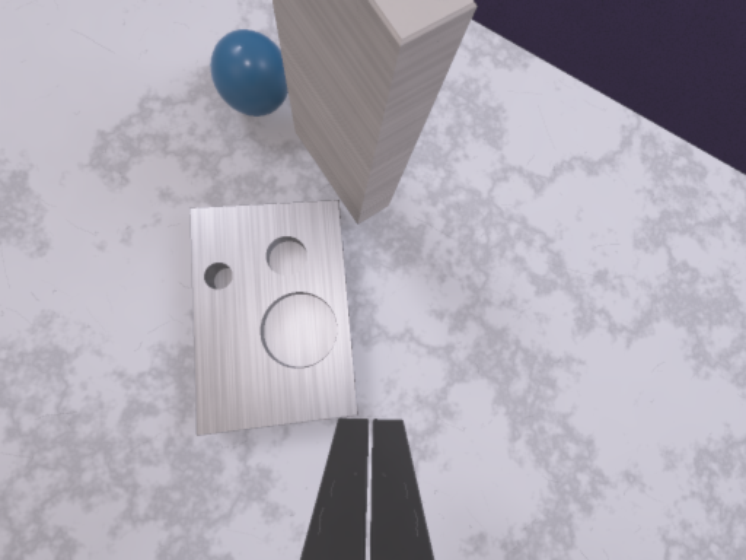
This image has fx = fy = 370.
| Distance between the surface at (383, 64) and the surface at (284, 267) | 121 millimeters |
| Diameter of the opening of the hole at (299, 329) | 37 millimeters |
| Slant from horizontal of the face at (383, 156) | 90 degrees |
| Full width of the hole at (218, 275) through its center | 13 millimeters |
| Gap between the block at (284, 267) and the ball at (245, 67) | 51 millimeters |
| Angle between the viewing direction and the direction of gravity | 11 degrees |
